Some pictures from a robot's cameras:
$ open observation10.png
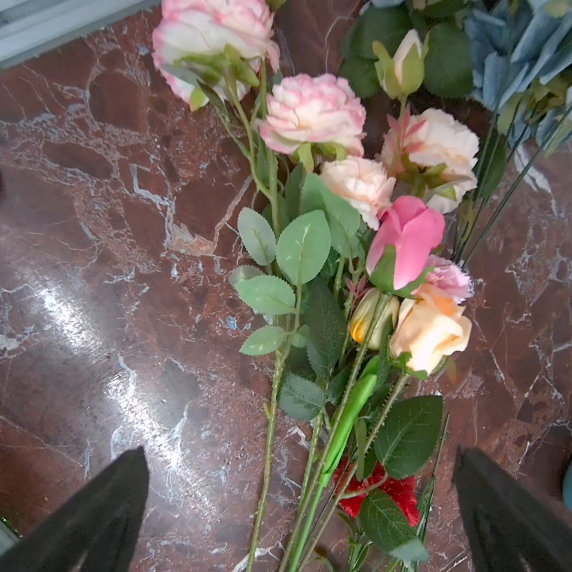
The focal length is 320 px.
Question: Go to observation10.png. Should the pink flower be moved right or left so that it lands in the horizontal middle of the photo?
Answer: left

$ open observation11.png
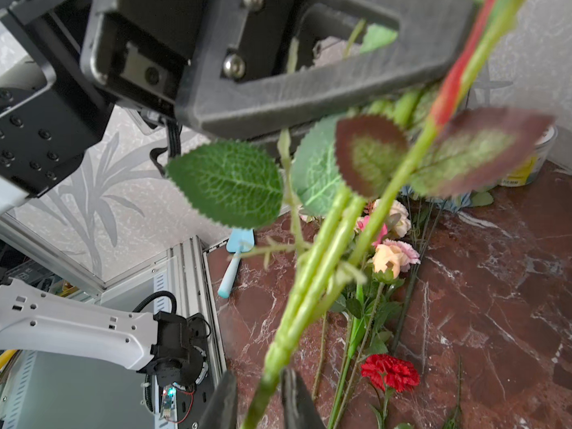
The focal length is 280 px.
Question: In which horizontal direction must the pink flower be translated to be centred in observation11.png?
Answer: left

